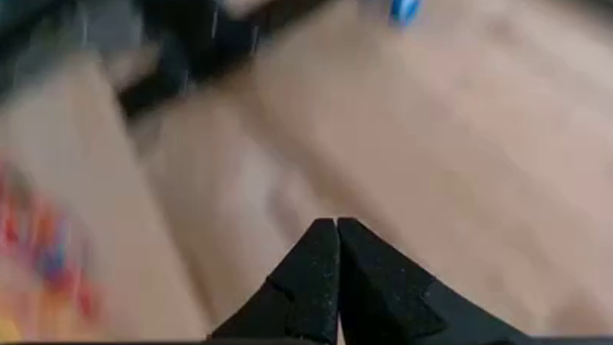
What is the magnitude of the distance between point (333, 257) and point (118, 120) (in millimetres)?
387

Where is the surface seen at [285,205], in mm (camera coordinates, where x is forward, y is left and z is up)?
(508, 22, -33)

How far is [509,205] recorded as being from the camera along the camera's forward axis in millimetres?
437

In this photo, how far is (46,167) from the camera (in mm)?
418

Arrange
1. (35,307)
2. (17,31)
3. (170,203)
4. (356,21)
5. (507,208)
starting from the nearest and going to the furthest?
(35,307), (507,208), (170,203), (356,21), (17,31)

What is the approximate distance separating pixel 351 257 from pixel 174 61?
2.086ft

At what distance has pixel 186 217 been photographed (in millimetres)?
538

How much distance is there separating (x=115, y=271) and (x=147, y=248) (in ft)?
0.084

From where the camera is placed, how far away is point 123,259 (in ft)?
1.101

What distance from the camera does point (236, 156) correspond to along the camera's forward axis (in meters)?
0.566

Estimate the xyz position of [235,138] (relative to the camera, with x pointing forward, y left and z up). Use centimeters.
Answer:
(58.5, 8.5, 4.1)

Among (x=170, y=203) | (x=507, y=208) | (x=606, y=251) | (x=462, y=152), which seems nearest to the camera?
(x=606, y=251)

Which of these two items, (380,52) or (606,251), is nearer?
(606,251)

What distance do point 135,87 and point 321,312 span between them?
0.667 meters

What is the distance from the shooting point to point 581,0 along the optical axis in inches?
21.39

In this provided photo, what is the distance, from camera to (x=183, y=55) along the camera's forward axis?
2.168ft

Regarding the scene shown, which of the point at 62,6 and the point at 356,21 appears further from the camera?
the point at 62,6

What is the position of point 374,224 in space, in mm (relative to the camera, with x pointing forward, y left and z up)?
(466, -64, -49)

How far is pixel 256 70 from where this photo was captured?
0.645m

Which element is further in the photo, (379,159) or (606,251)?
(379,159)

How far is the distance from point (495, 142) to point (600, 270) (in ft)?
0.475

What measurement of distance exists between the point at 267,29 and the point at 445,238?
0.386m

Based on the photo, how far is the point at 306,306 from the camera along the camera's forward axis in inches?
2.63
